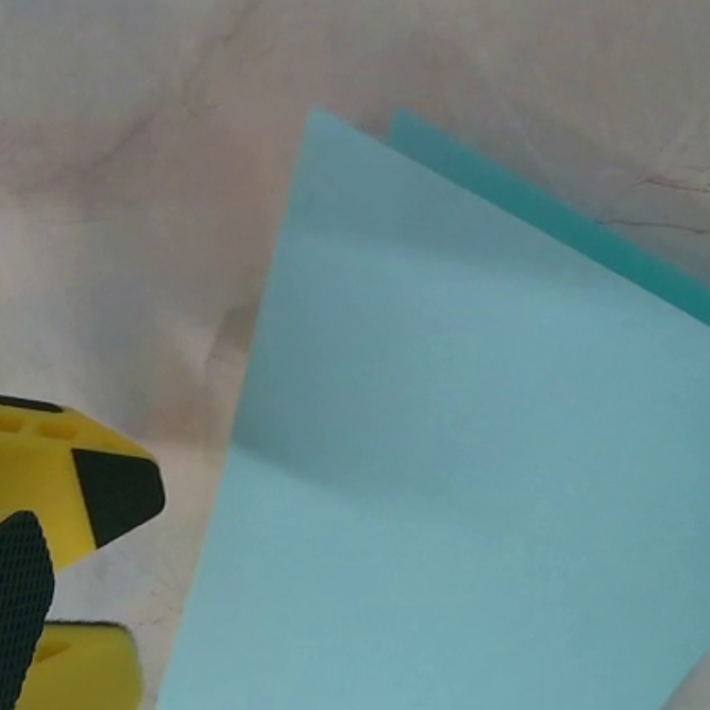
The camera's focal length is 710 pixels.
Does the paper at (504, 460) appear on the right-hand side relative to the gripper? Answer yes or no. yes
